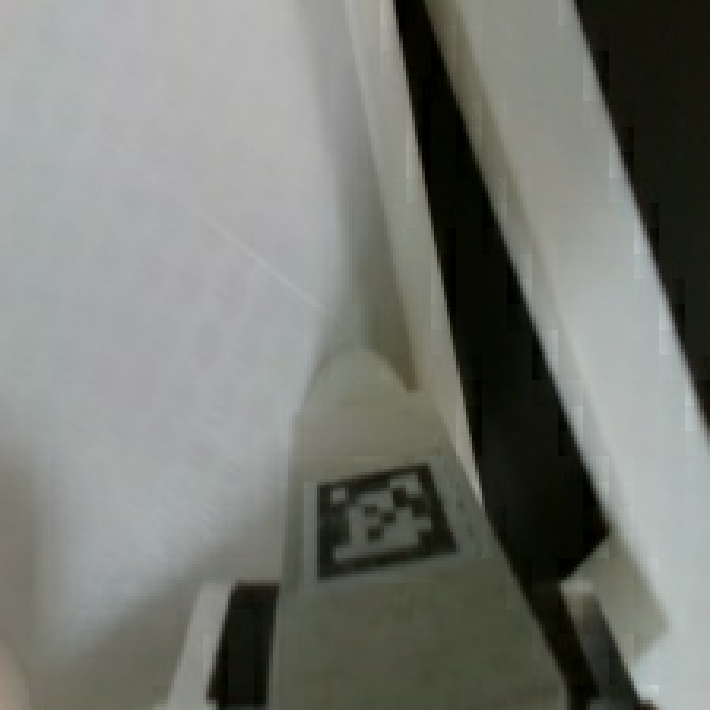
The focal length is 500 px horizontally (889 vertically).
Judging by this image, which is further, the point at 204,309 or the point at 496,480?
the point at 496,480

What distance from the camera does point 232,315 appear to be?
0.118 meters

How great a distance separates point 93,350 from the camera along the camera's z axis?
12.0cm

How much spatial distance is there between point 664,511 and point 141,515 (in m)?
0.130

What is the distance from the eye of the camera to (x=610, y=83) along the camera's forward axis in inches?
5.05

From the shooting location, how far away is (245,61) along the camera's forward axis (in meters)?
0.124

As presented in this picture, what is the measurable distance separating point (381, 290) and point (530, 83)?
0.133 ft

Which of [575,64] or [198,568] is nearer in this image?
[575,64]

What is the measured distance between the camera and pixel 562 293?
11.5 cm

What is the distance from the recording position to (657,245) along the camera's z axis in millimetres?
134

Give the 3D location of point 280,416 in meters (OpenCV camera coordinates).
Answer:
(-0.019, 0.009, 0.122)

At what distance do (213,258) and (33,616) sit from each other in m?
0.072

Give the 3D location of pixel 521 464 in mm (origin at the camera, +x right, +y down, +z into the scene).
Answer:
(45, 18, 139)

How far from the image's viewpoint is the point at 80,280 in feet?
0.385

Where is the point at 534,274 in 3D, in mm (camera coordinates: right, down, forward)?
(41, -10, 117)

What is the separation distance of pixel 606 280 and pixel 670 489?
0.036m

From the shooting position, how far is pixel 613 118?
0.425 feet

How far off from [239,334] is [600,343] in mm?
85

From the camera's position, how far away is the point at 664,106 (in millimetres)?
129

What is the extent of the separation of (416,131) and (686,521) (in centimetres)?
8.6
